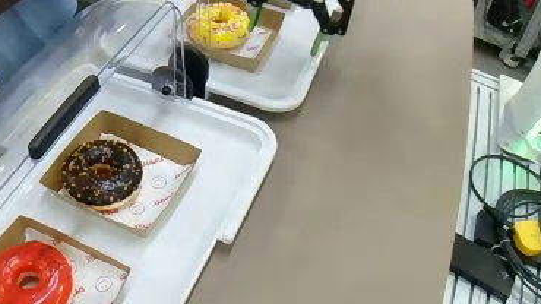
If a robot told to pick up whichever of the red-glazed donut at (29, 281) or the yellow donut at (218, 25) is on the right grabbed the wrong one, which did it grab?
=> the red-glazed donut
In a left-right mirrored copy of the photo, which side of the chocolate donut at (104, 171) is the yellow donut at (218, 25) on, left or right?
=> left
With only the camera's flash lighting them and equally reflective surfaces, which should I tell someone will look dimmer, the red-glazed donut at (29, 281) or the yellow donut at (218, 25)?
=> the yellow donut
